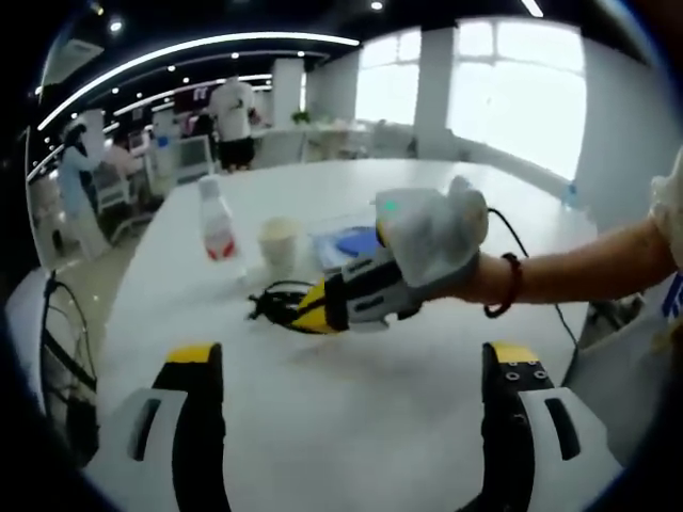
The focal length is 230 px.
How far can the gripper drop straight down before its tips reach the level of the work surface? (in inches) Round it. 5 in
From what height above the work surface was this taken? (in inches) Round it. 10 in
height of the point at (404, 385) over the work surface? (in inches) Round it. 0 in
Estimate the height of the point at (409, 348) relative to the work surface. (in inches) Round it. 0 in
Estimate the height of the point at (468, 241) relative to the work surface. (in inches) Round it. 7 in
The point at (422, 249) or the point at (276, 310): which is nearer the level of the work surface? The point at (276, 310)
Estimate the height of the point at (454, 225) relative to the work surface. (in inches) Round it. 7 in
